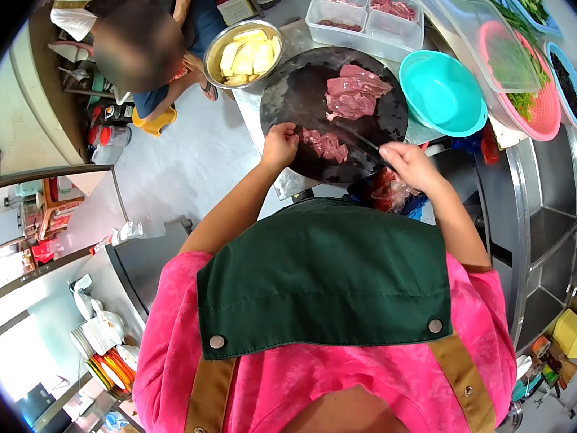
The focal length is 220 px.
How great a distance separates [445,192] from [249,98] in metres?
0.511

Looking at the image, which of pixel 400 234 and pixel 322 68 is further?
pixel 322 68

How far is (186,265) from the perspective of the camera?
269mm

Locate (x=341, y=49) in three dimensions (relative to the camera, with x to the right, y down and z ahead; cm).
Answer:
(12.0, -40.7, 41.6)

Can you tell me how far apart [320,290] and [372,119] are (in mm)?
422

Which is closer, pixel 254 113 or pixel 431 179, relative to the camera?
pixel 431 179

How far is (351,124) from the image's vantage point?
18.10 inches

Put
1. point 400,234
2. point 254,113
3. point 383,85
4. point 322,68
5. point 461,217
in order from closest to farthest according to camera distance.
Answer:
point 400,234 < point 461,217 < point 383,85 < point 322,68 < point 254,113

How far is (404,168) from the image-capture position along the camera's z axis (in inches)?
12.50

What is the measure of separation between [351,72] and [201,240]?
46.9cm

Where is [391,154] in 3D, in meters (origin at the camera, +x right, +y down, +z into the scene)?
(0.167, -0.103, 0.325)

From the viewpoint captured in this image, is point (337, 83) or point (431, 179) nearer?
point (431, 179)

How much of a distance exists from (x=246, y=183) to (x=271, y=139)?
111 mm

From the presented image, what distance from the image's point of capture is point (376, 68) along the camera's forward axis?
1.358ft

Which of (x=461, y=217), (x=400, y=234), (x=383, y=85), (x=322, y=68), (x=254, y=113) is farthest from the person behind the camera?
(x=254, y=113)

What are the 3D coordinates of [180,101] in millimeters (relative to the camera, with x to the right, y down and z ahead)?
(-797, -830, 1317)

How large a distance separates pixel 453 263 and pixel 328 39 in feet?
2.011

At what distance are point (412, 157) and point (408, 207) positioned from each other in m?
0.618

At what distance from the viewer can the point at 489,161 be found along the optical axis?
1.524 feet

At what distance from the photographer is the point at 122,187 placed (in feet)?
5.237

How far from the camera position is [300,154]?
49.6cm

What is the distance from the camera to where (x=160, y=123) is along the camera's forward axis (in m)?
1.348

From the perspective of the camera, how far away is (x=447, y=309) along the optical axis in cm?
14.7
